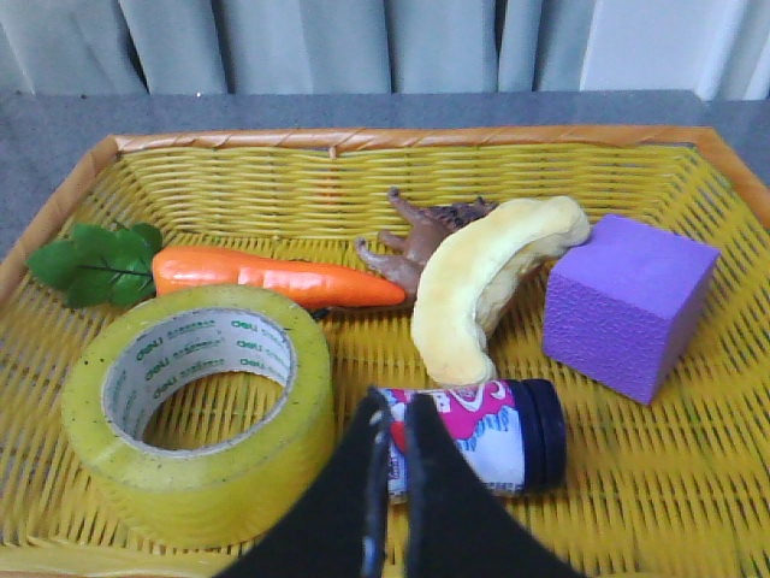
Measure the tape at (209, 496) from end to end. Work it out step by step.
True size: about 10.6 cm
Opposite edges: (64, 426), (331, 408)
Size in pixels = sqrt((331 - 64)^2 + (426 - 408)^2) = 268 px
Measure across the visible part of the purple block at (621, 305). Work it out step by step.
True size: about 8.3 cm
Opposite edges: (596, 379), (649, 225)
Size in pixels = sqrt((649 - 596)^2 + (379 - 225)^2) = 163 px
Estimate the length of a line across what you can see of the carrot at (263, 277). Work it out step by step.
True size: about 14.1 cm
Opposite edges: (151, 267), (403, 291)
Size in pixels = sqrt((403 - 151)^2 + (291 - 267)^2) = 253 px
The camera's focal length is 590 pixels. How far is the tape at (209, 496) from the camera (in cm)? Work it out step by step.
Distance = focal length * true size / size in pixels = 590 * 10.6 / 268 = 23.3 cm
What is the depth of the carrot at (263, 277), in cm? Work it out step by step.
Distance = focal length * true size / size in pixels = 590 * 14.1 / 253 = 32.9 cm
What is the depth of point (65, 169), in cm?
48.5
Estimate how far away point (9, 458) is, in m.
0.256
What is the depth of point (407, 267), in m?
0.341
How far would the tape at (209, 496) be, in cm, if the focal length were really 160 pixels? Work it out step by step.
Distance = focal length * true size / size in pixels = 160 * 10.6 / 268 = 6.3 cm
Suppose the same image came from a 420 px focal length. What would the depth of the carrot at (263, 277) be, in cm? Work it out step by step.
Distance = focal length * true size / size in pixels = 420 * 14.1 / 253 = 23.4 cm
